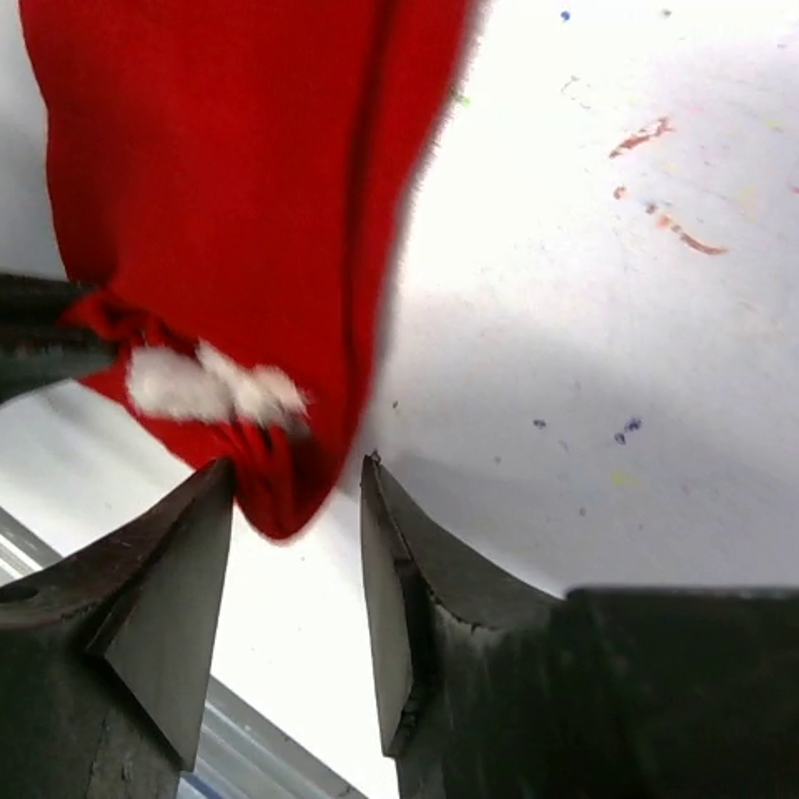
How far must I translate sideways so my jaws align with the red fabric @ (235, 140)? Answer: 1.0 cm left
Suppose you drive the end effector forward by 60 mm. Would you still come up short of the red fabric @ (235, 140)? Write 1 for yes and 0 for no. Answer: 0
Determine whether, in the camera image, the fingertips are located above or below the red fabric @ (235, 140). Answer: below
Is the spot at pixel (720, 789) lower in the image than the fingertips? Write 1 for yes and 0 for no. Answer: 1
